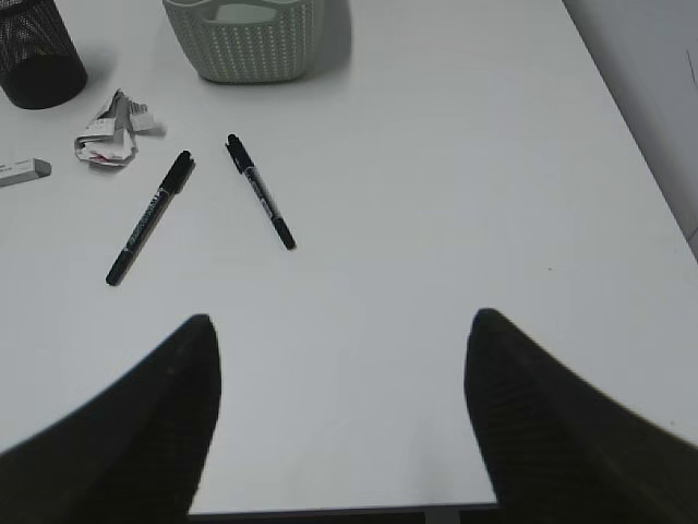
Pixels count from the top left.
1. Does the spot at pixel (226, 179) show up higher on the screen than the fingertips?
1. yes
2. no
1
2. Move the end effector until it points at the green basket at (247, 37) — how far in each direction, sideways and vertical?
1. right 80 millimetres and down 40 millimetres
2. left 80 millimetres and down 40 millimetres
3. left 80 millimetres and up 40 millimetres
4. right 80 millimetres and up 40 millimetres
3
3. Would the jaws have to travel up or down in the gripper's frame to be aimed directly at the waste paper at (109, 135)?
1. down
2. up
1
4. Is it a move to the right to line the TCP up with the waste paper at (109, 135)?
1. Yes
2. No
2
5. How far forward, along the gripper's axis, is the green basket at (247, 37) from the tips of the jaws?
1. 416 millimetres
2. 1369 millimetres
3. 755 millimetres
1
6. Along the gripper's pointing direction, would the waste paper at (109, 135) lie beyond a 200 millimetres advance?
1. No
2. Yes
2
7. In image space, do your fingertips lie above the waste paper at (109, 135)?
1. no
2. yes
1
